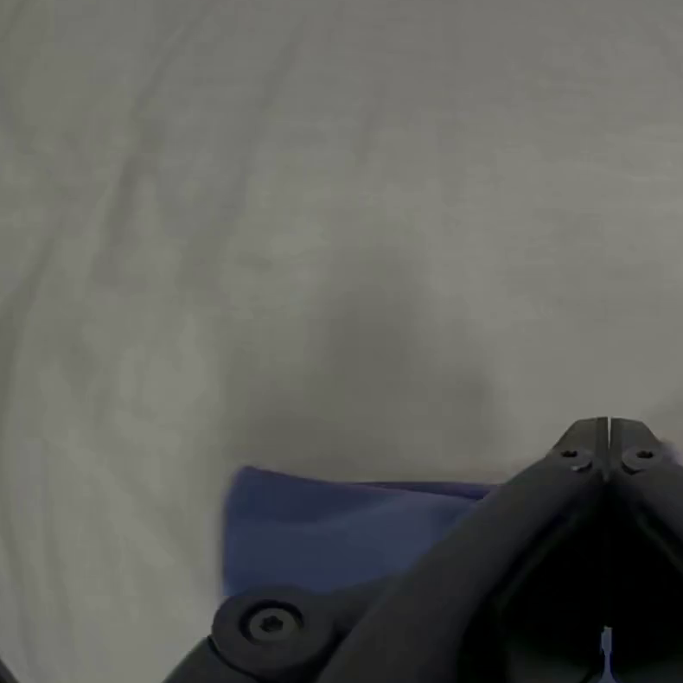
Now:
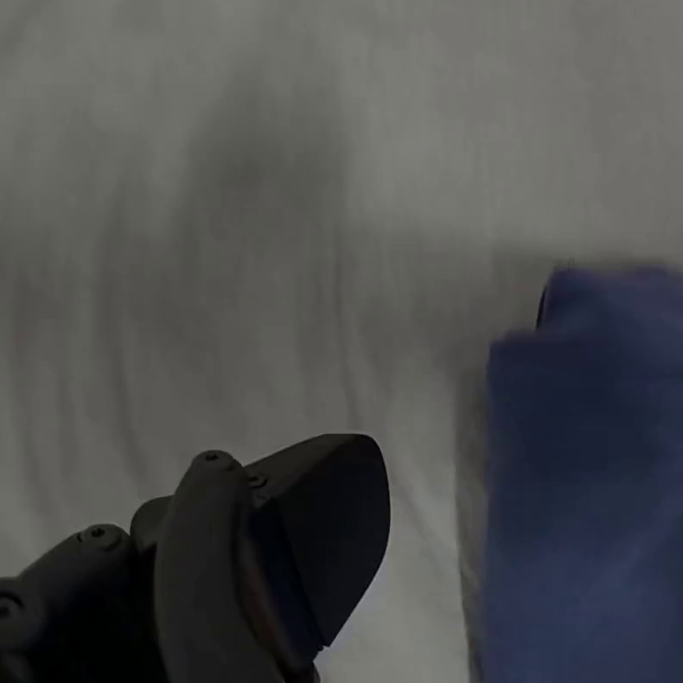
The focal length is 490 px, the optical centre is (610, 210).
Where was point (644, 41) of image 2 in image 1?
[511, 232]
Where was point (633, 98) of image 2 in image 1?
[486, 297]
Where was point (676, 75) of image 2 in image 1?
[546, 258]
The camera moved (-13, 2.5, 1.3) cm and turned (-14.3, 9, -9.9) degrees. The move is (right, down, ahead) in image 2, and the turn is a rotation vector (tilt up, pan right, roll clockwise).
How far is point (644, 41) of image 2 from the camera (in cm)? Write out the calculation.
In image 1: (511, 232)
Lens distortion: too large to triangulate
Depth: about 28.7 cm
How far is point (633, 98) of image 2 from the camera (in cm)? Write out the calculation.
In image 1: (486, 297)
Lens distortion: small
Corrected for the turn = (486, 297) rotated by (14.3, -9, 9.9) degrees = (398, 145)
Shift in x = 398 - 633 = -235 px
Pixels from centre = 398 - 610 = -212 px
Depth = (focal length * move right - pixels from centre * move ahead) / shift = (490 * (-13) - (-212) * 1.3) / (-235) = (-6370 - (-275.6)) / (-235) = -6094.4 / (-235) = 25.9 cm
